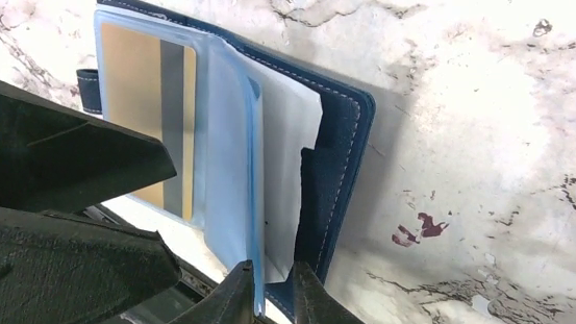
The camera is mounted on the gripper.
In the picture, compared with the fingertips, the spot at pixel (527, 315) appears lower.
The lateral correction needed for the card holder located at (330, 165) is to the right.
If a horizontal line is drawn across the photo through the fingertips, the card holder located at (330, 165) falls above it.
